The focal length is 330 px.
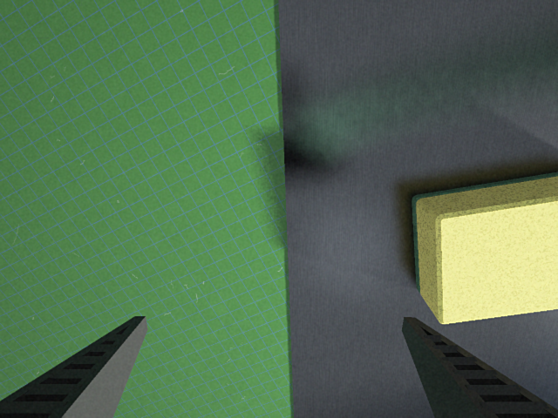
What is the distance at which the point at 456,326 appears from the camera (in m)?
0.233

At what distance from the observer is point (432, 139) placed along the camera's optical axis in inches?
7.54

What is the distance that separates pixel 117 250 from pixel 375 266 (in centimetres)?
17.0

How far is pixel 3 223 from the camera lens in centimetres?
21.4

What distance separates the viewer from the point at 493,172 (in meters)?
0.197

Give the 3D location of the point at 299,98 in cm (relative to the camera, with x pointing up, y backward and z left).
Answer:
(6.1, -18.5, -1.1)

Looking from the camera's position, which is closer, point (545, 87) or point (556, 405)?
point (545, 87)

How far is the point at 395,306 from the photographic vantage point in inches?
9.01

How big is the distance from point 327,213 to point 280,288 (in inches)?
2.44

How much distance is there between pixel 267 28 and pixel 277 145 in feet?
0.202

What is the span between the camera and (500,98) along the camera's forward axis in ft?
0.603

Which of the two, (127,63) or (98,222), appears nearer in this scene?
(127,63)

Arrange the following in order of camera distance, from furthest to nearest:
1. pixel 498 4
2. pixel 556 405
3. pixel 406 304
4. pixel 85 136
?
pixel 556 405, pixel 406 304, pixel 85 136, pixel 498 4

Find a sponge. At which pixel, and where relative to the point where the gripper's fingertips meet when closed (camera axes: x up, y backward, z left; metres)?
[488, 248], offset (0.016, -0.066, -0.110)

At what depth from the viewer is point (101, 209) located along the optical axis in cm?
21.0

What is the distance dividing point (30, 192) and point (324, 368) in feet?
0.759

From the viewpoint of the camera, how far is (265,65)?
181 mm

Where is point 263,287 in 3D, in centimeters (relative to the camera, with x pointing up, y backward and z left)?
(-5.4, -22.7, 1.0)
